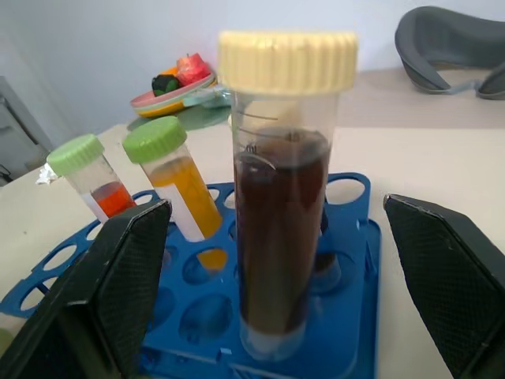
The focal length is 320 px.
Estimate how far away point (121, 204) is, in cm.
21.3
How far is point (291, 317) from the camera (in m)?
0.108
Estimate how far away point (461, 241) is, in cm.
6.6
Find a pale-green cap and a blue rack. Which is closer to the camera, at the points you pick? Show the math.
Pale-green cap: pixel (160, 136), depth: about 16.4 cm
Blue rack: pixel (215, 351), depth: about 12.7 cm
Depths: 12.7 < 16.4
Closer to the camera: blue rack
